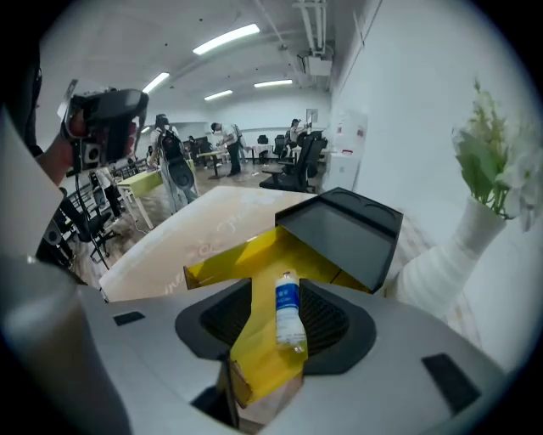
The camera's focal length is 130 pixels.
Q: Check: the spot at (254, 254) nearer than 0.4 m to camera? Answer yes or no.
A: Yes.
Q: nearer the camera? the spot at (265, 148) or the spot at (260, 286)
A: The spot at (260, 286).
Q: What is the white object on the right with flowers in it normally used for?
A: Holding and displaying flowers
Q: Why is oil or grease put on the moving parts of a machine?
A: It reduces friction and wear so the parts move smoothly.
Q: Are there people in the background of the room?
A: Yes, a few people are standing in the background.
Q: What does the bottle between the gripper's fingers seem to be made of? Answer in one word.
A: Plastic
